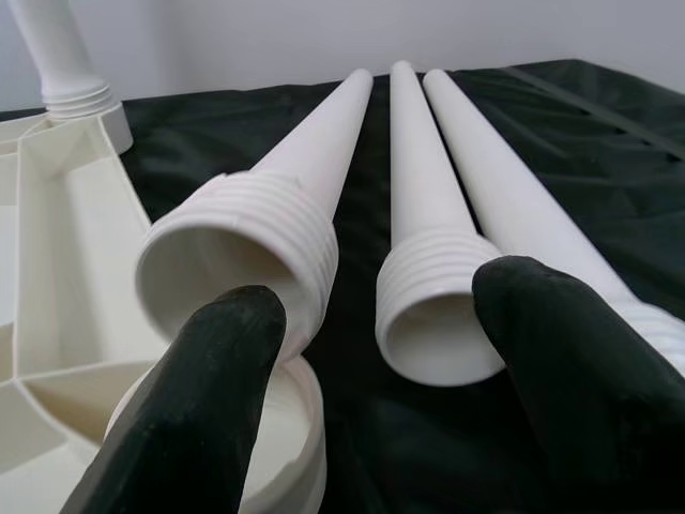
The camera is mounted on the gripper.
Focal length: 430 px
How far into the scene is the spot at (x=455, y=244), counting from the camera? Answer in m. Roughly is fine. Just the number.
0.14

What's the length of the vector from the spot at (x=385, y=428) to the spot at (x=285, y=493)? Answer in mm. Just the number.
46

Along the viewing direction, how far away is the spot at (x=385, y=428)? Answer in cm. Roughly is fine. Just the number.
14

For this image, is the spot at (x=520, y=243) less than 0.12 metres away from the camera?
No

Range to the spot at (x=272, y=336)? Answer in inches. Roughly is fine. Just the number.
3

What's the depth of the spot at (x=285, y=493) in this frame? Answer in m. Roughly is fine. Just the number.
0.10

